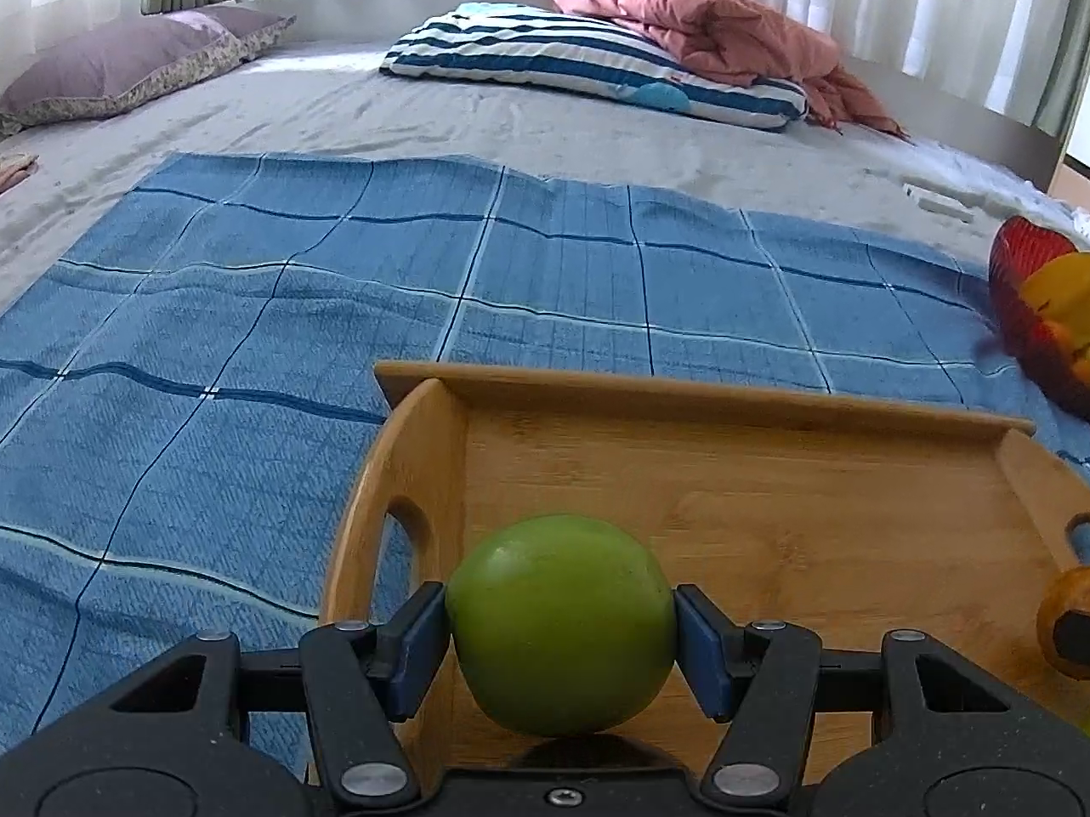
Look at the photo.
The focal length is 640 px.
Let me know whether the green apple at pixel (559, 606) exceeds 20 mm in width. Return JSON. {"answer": true}
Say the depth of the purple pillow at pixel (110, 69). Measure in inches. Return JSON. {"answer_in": 28.7}
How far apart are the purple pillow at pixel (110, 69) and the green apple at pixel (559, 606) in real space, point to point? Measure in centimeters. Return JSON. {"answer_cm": 118.6}
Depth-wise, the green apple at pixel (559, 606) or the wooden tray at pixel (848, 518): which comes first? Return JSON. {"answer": "green apple"}
